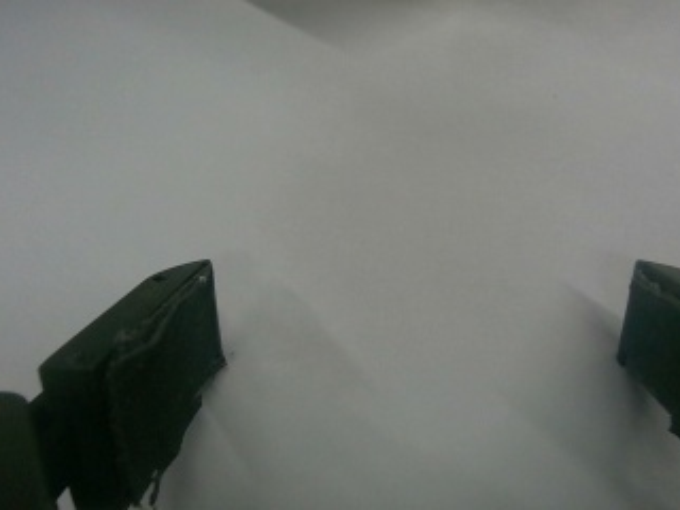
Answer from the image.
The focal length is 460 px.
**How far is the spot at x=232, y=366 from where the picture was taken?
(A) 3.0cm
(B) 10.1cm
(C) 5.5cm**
B

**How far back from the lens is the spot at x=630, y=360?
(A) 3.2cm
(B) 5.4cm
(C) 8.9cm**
C

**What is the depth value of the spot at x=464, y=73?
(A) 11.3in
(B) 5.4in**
B

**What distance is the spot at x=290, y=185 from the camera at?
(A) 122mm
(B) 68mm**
A

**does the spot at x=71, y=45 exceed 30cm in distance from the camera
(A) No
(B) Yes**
A

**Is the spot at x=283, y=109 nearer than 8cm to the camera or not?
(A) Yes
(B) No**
B

